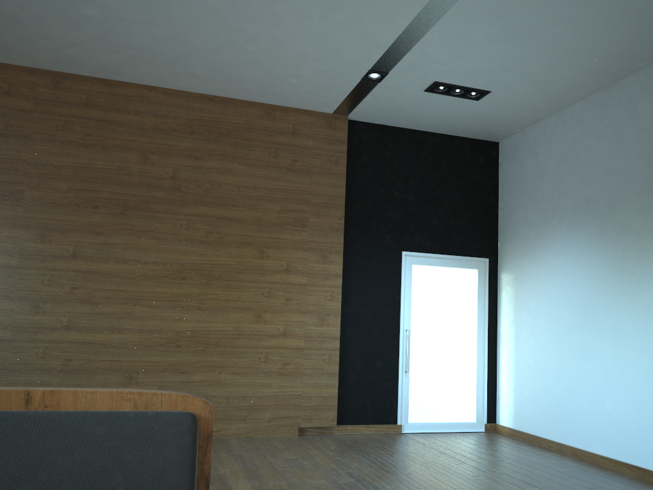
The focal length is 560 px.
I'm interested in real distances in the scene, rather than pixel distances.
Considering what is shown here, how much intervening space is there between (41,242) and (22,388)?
18.3 feet

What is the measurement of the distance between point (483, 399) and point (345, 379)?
72.3 inches

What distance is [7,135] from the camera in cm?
562

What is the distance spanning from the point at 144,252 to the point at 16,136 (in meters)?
1.68

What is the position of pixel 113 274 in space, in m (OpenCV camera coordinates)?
(-2.19, 0.03, 5.80)

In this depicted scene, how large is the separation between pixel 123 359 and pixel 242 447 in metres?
1.51

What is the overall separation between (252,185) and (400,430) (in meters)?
3.31

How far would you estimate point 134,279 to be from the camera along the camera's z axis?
5.86 meters

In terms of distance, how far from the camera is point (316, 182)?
21.4ft

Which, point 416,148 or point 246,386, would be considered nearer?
point 246,386

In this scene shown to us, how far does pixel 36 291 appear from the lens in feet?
18.3

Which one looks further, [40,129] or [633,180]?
[40,129]

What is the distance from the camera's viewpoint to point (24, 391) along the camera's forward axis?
0.65 meters

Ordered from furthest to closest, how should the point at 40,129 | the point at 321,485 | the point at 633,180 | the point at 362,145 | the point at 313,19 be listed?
the point at 362,145 → the point at 40,129 → the point at 633,180 → the point at 313,19 → the point at 321,485

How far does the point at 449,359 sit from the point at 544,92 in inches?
127

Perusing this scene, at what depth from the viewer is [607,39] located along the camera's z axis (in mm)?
4757

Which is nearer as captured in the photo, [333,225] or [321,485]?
[321,485]

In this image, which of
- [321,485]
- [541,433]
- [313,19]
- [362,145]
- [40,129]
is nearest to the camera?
[321,485]

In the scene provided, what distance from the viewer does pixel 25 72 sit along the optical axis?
5.72 metres

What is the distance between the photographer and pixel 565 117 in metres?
6.22

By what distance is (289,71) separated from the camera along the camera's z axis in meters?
5.59

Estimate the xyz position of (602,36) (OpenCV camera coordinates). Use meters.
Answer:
(2.31, -1.96, 4.72)

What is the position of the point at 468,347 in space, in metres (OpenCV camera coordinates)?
(1.77, 0.95, 7.06)
